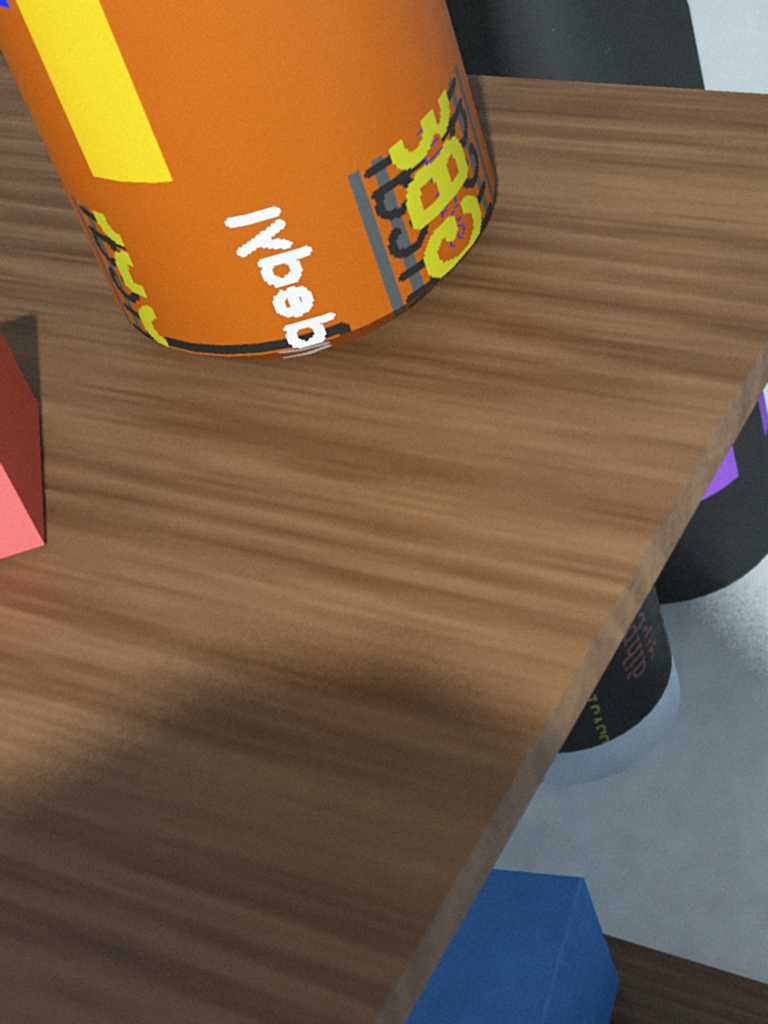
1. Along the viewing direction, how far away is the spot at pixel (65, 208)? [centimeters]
36.0 centimeters
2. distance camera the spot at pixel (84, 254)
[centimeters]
34.7 centimeters
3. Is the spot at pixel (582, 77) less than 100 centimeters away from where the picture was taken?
yep
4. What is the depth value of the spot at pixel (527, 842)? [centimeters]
59.5 centimeters
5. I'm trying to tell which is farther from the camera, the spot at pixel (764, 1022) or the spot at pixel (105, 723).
the spot at pixel (764, 1022)
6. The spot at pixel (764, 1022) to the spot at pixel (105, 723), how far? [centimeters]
31.2 centimeters
